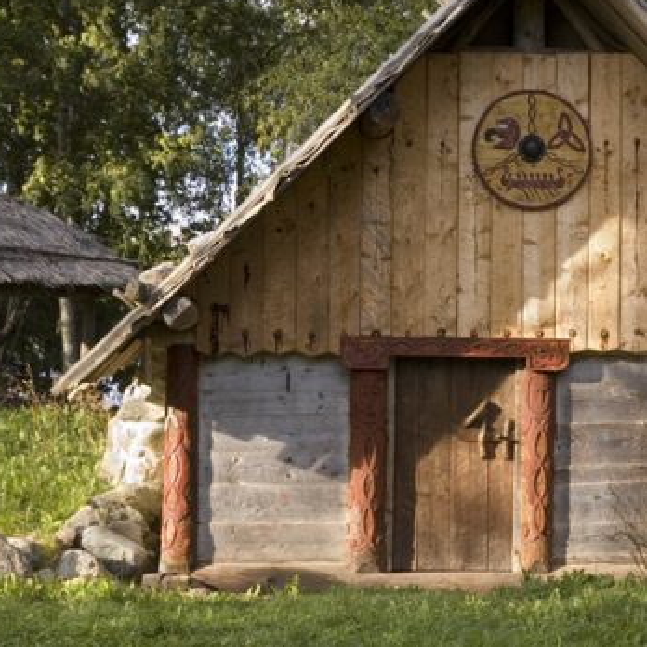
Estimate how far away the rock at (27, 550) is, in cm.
1218.8
